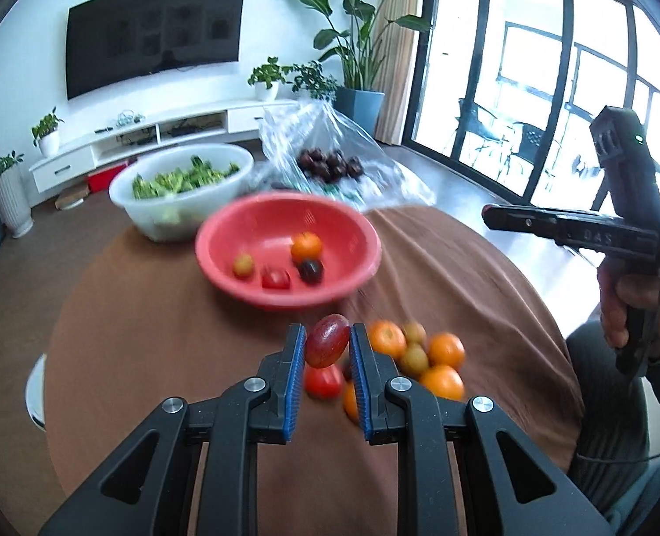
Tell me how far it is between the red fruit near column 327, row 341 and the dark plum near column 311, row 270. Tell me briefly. Around 21.2 cm, point to point.
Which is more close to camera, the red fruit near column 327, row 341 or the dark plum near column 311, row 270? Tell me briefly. The red fruit is in front.
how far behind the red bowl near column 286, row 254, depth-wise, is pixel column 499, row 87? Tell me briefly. Just about 128.4 cm.
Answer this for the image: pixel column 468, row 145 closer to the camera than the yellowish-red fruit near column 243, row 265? No
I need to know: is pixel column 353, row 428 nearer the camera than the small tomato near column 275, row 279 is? Yes
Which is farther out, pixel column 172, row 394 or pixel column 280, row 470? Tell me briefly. Pixel column 172, row 394 lies farther out.
